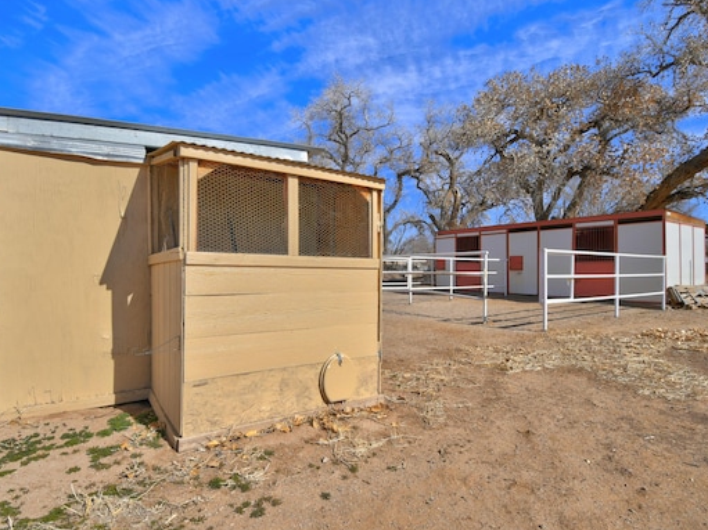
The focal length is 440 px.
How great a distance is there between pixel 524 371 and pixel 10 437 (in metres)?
4.64

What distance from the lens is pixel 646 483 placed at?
2480 mm

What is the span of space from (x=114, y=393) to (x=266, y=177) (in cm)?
239

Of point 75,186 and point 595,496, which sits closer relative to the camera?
point 595,496

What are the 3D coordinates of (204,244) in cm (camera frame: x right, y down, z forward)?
(-105, -15, 307)

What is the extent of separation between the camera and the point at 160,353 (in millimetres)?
3607

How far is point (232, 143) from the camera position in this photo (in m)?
4.43

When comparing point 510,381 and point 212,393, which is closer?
point 212,393

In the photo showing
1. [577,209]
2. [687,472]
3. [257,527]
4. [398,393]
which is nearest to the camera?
[257,527]

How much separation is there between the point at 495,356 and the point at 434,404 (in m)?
2.06

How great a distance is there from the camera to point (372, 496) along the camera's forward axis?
2.39m

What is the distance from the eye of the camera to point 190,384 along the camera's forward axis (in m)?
2.92

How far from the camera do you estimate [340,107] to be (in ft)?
90.6

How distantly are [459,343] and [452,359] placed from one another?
95cm

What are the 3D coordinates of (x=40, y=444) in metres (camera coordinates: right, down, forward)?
(-2.18, 1.25, 3.01)

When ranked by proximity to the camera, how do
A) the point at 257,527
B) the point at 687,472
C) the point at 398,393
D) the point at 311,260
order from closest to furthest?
the point at 257,527 → the point at 687,472 → the point at 311,260 → the point at 398,393

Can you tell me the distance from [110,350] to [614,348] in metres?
5.79

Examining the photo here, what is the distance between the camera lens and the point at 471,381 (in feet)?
14.9

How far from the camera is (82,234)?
148 inches

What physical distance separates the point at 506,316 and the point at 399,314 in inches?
84.9

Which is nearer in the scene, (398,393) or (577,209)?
(398,393)

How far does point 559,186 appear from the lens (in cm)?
1837

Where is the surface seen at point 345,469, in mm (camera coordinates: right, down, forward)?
(-53, 1243, 2696)
